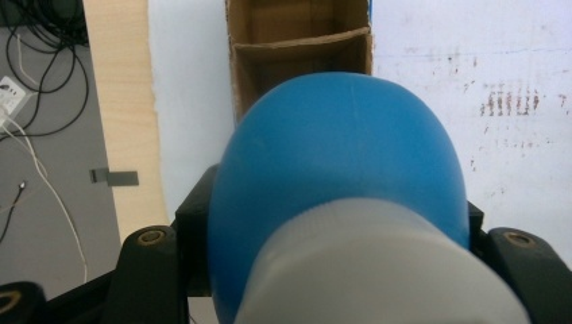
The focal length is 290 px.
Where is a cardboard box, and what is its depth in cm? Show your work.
Pixel: (290, 45)
Edges: (231, 60), (370, 50)
Apparent size = √((370 - 231)² + (60 - 50)²) = 139 px
True size ≈ 9.8 cm
Distance from the camera = focal length × true size / apparent size = 290 × 9.8 / 139 = 20.4 cm
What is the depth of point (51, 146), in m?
1.057
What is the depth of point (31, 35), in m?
0.979
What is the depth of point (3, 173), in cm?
108.0
